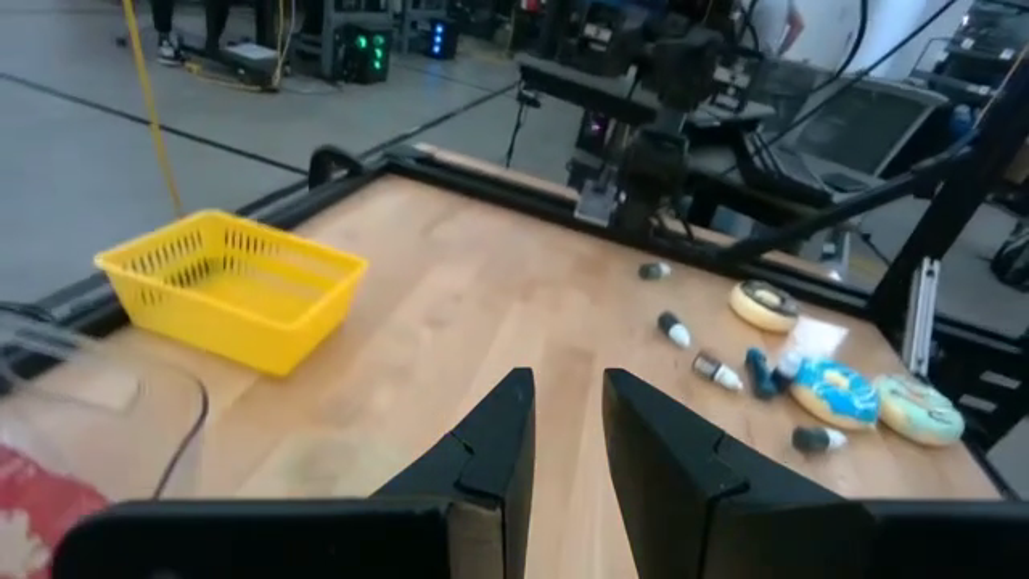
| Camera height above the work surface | 281 mm |
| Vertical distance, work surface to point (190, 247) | 38 mm |
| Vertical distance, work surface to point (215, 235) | 41 mm |
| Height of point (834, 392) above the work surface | 24 mm |
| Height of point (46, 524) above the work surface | 57 mm |
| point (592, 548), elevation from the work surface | 0 mm |
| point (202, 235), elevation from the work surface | 43 mm |
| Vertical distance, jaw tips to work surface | 211 mm |
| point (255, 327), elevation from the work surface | 48 mm |
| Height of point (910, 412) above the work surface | 22 mm |
